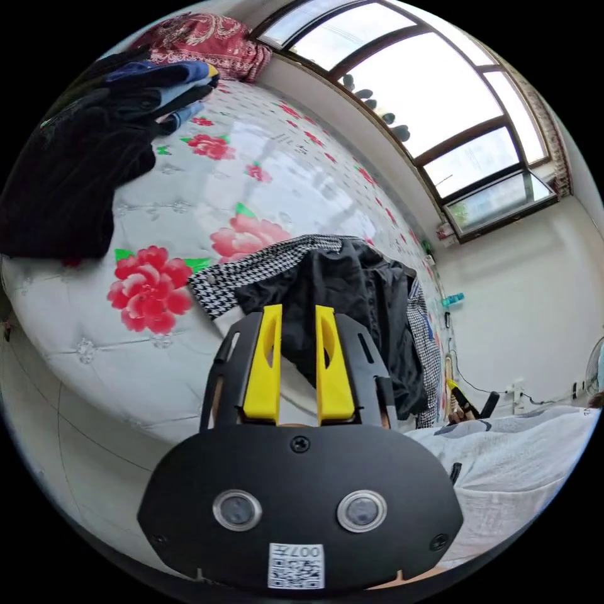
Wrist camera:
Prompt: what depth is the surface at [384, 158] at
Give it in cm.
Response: I'd say 122.1 centimeters.

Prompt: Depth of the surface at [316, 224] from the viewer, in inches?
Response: It's about 17.9 inches away.

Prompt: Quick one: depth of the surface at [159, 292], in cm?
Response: It's about 18.6 centimeters away.

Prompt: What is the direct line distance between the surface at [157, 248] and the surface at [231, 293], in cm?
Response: roughly 13.6 centimeters

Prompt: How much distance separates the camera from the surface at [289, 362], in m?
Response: It's 0.275 meters away.

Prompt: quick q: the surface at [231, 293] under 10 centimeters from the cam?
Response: No

